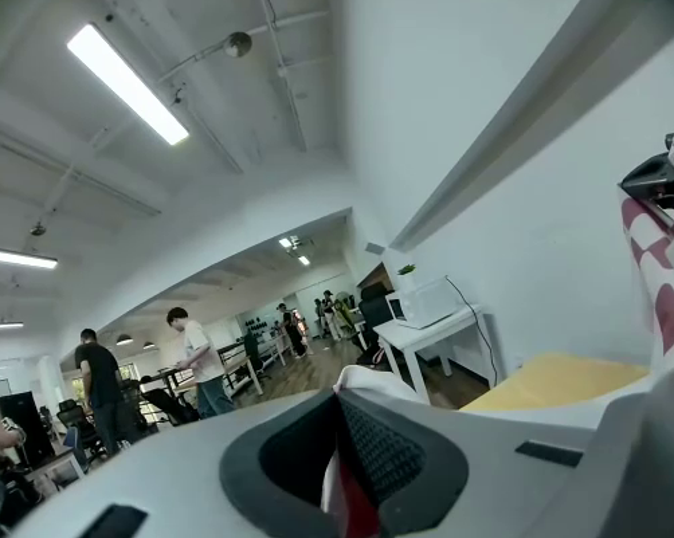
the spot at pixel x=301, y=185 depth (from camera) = 2.49 m
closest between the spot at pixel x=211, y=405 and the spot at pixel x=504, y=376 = the spot at pixel x=504, y=376
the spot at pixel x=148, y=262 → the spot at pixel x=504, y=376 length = 4.29 m
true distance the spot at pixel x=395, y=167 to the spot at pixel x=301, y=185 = 1.43 m
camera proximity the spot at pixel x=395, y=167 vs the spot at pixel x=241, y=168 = the spot at pixel x=395, y=167
